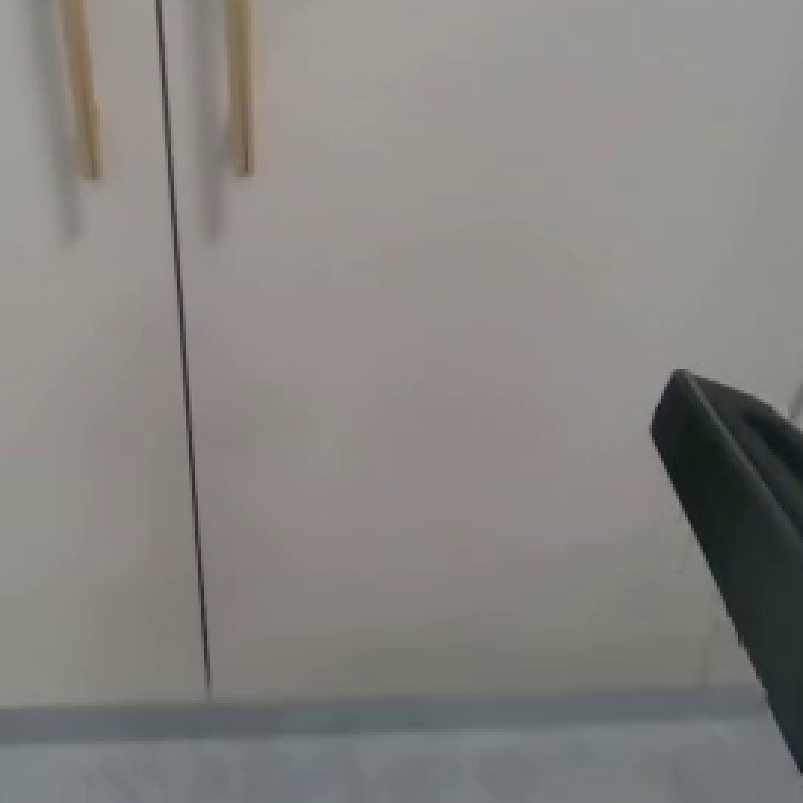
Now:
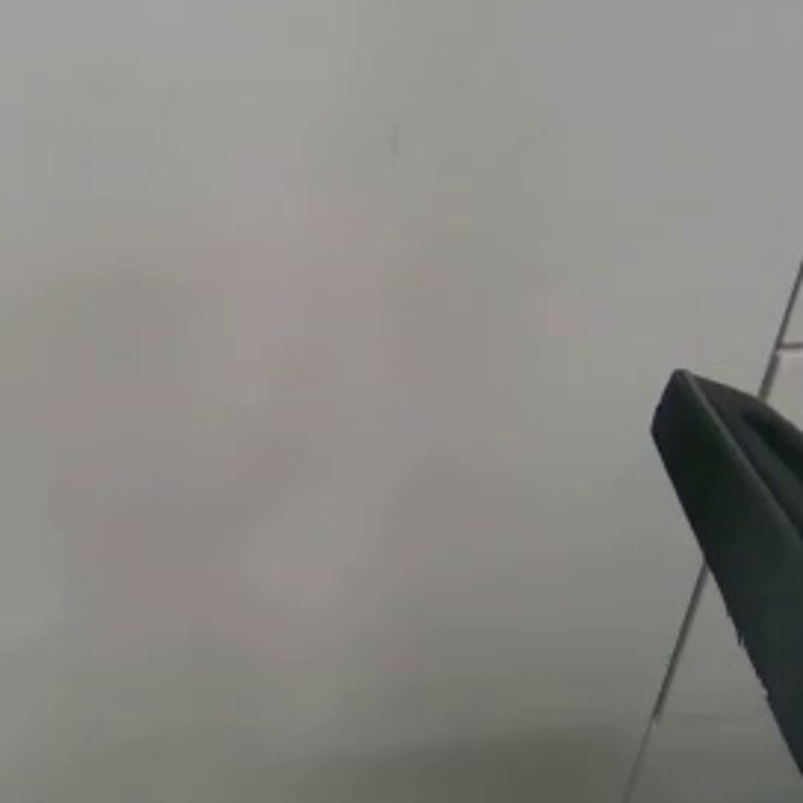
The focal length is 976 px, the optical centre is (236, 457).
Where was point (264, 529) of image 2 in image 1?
[509, 278]
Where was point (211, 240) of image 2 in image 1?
[515, 62]
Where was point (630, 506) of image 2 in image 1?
[755, 281]
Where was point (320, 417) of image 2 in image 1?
[559, 194]
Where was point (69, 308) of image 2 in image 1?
[421, 103]
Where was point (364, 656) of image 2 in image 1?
[558, 391]
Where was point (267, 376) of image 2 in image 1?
[531, 160]
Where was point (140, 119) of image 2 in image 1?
out of view
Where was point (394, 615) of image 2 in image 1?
[583, 357]
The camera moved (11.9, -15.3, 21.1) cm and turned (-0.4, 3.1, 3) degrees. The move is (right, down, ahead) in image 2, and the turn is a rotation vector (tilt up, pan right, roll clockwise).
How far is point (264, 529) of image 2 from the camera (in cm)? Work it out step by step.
In image 1: (509, 278)
Lens distortion: small
Corrected for the turn = (509, 278) rotated by (0.4, -3.1, -3) degrees = (443, 261)
Disparity in y = 261 - 529 = -268 px
Pixels from centre = 261 - 457 = -196 px
Depth = (focal length × move down - pixels from centre × move ahead) / disparity = (976 × (-15.3) - (-196) × 21.1) / (-268) = (-14932.8 - (-4135.6)) / (-268) = -10797.2 / (-268) = 40.3 cm
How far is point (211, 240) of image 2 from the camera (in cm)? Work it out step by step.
In image 1: (515, 62)
Lens distortion: small
Corrected for the turn = (515, 62) rotated by (0.4, -3.1, -3) degrees = (439, 47)
Disparity in x = 439 - 211 = 228 px
Pixels from centre = 439 - 236 = 203 px
Depth = (focal length × move right - pixels from centre × move ahead) / disparity = (976 × 11.9 - 203 × 21.1) / 228 = (11614.4 - 4283.3) / 228 = 7331.1 / 228 = 32.2 cm
